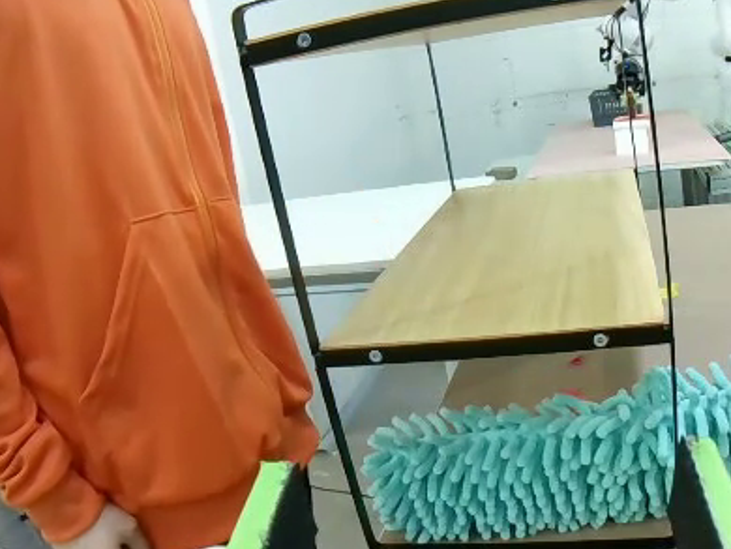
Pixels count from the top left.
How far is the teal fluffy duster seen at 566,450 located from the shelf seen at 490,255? It's about 157 millimetres.
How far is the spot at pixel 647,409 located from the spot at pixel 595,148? It's about 1774 millimetres.
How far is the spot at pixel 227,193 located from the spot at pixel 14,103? It's about 275 millimetres.
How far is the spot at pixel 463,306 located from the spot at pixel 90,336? It's about 321 millimetres.
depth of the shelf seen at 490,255 The camera is 491 millimetres from the shelf seen at 490,255.
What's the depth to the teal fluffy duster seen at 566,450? It's about 401 millimetres away.
